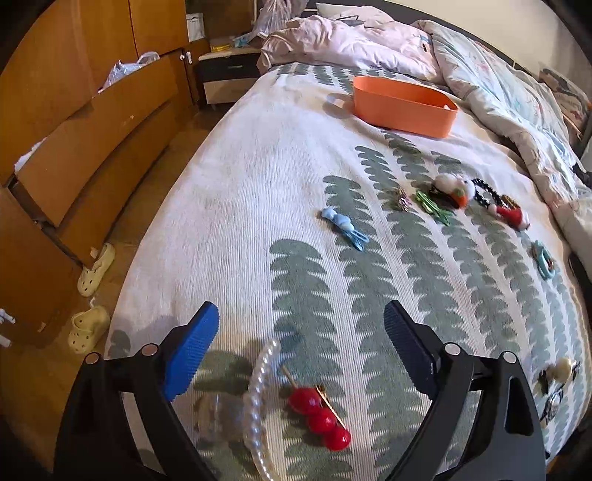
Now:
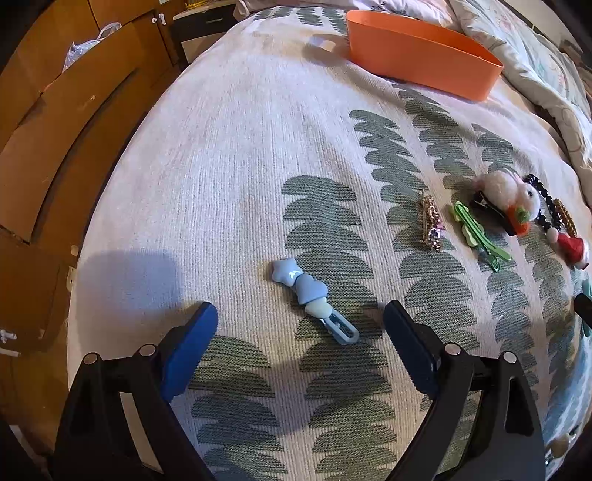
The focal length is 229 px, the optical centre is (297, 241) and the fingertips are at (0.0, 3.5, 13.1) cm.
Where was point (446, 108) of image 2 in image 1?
[415, 143]
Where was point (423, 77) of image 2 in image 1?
[401, 125]
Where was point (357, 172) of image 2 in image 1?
[361, 175]
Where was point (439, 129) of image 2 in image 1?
[409, 156]
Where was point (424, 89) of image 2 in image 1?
[402, 132]
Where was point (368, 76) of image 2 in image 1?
[365, 125]
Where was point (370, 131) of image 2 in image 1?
[367, 157]
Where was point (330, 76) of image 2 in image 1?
[341, 125]
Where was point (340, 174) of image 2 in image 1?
[351, 176]
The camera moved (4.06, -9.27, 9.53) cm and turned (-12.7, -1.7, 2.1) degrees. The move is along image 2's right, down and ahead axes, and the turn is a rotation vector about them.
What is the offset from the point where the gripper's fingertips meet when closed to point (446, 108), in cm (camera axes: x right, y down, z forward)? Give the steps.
Same point in image 1: (415, 143)
Lens distortion: too large to triangulate
Depth: about 15.9 cm
Right of the camera: about 14.4 cm
Down from the camera: about -12.9 cm
Offset = (right, down, depth) - fingertips = (14.4, -12.9, 15.9) - (0.0, 3.5, 13.1) = (14.4, -16.4, 2.8) cm
Would closing now pinch that exact spot? no
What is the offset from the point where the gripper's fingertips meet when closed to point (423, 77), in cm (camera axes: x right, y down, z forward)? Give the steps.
Same point in image 1: (401, 125)
Lens distortion: too large to triangulate
Depth: about 17.9 cm
Right of the camera: about 14.2 cm
Down from the camera: about -18.4 cm
Offset = (right, down, depth) - fingertips = (14.2, -18.4, 17.9) - (0.0, 3.5, 13.1) = (14.2, -21.9, 4.8) cm
Would closing now pinch that exact spot? no
